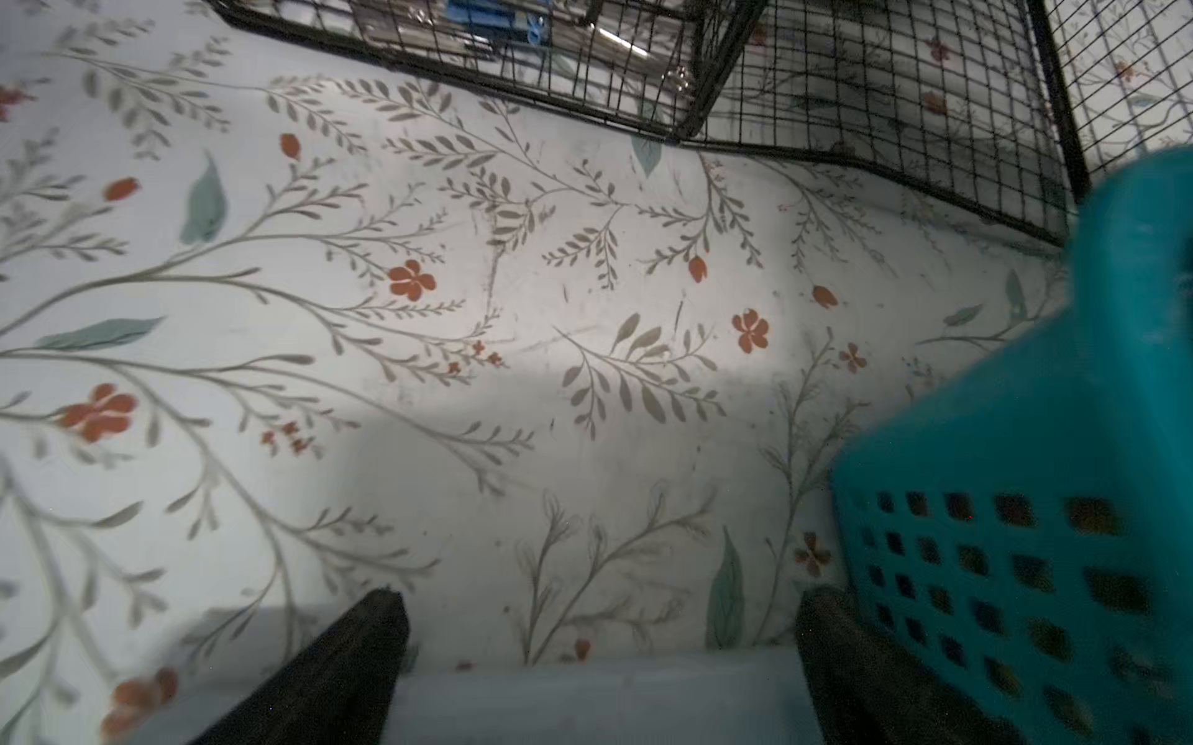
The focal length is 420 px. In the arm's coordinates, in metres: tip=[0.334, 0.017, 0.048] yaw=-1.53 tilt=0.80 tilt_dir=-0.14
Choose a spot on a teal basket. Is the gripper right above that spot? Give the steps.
Teal basket: pixel (1033, 452)
Spot straight below the gripper: (573, 583)
Offset right in the image: about 0.072 m
Offset up in the image: about 0.029 m
Image right, in the arm's axes = (cos(yaw), sin(yaw)) = (cos(-1.53), sin(-1.53)) = (0.041, -0.999)
Image up, in the arm's axes = (-sin(yaw), cos(yaw)) = (0.999, 0.041)
Move = offset right * image right + offset up * image up = 0.072 * (0.041, -0.999) + 0.029 * (0.999, 0.041) = (0.032, -0.071) m
Goal = tip + move = (0.334, 0.017) + (0.032, -0.071) = (0.366, -0.054) m
Distance to move = sqrt(0.032^2 + (-0.071)^2) = 0.078 m
Lined up (within 0.02 m)? 0.078 >= 0.02, so no
